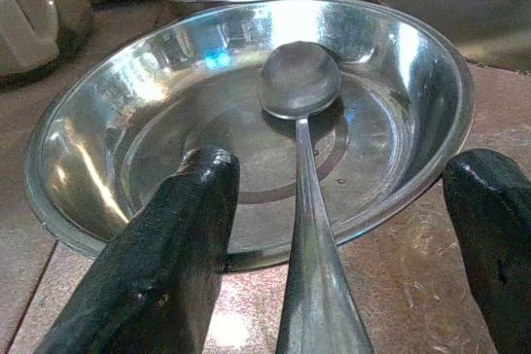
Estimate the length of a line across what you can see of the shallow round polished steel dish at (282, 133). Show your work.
Real size ≈ 14.6 cm
Endpoints: (25, 161), (473, 113)
Size in the image = √((473 - 25)² + (161 - 113)²) = 451 px
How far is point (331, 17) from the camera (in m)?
0.200
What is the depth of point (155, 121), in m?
0.181
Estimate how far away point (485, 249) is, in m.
0.079
